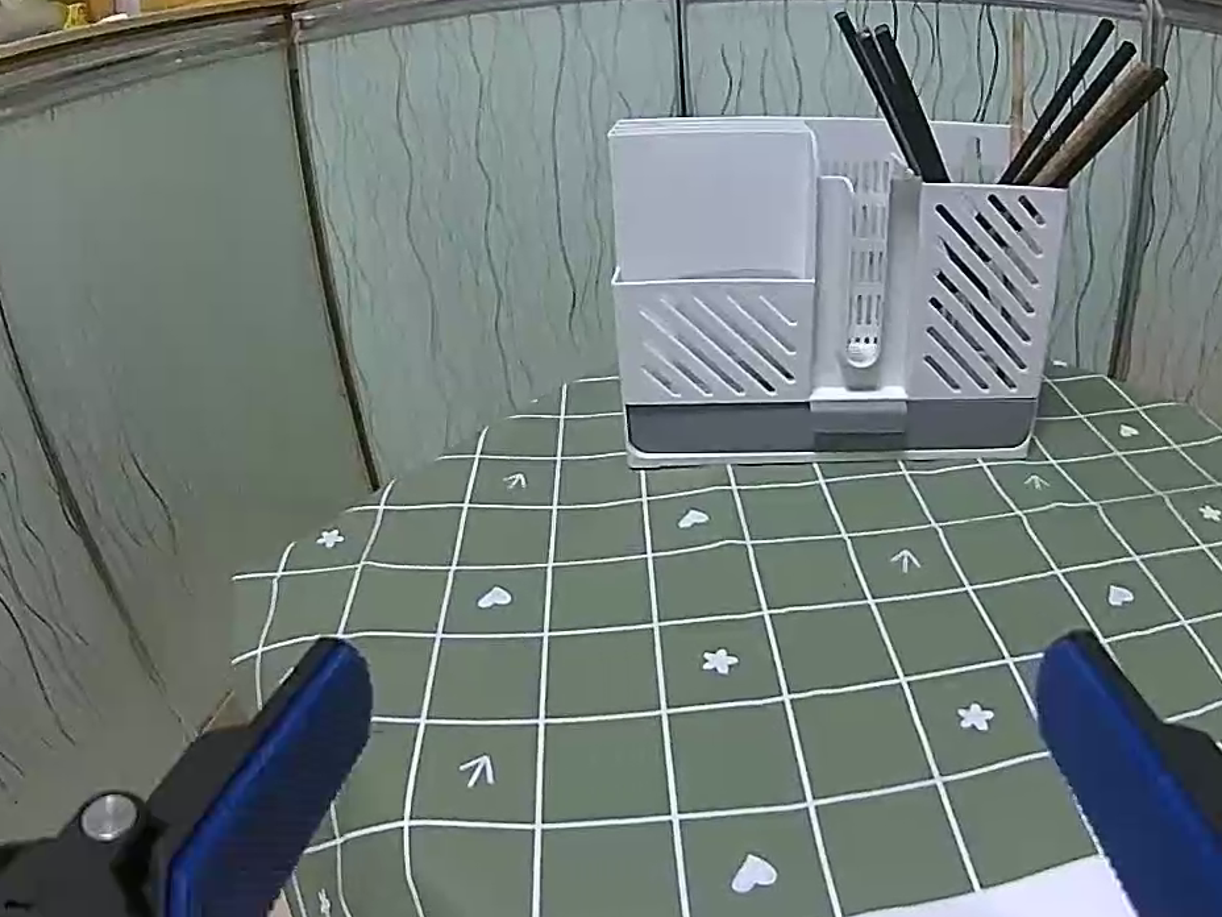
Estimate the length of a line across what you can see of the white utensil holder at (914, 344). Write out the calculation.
Real span ≈ 19.3 cm
Opposite edges: (835, 118), (846, 453)
Apparent span = √((846 - 835)² + (453 - 118)²) = 335 px
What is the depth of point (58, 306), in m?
0.52
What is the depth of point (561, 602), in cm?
36.2
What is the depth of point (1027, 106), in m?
0.67
